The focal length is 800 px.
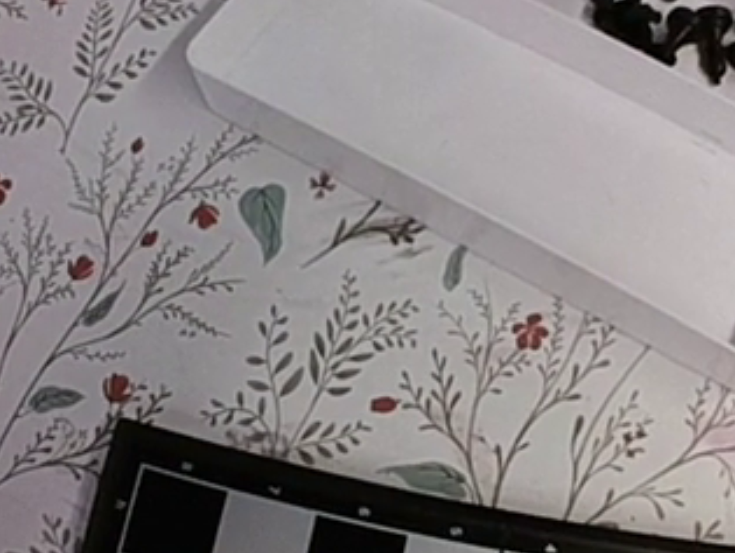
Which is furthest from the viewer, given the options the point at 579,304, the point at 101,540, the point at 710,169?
the point at 710,169

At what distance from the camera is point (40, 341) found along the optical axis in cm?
30.1

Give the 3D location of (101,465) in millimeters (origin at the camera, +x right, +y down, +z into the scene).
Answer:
(-101, 71, 285)

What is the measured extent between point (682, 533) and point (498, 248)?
12.9cm

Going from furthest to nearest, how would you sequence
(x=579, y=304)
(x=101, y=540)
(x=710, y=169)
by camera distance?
(x=710, y=169)
(x=579, y=304)
(x=101, y=540)

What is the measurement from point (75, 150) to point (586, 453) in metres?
0.245

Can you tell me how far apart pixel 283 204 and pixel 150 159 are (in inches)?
2.45

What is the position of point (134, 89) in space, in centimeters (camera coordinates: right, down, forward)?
(-10.5, -8.2, 34.0)

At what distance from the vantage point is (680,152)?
32.3 cm

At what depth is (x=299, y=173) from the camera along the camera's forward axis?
0.324 metres

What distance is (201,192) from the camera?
1.056ft

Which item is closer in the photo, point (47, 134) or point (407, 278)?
point (407, 278)

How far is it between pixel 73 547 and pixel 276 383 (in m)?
0.100

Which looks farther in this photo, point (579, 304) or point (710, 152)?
point (710, 152)

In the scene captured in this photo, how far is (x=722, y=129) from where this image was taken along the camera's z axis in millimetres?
313

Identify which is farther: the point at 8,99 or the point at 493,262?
the point at 8,99

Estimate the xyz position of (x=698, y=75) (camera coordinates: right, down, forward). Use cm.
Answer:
(15.3, -9.3, 33.8)

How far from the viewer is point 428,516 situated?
10.28 inches

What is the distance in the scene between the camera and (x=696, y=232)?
311 mm

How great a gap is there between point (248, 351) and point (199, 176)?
0.256 feet

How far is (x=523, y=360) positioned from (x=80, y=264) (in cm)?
18.0

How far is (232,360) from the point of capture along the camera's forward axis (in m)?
0.298

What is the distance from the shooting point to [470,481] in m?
0.281
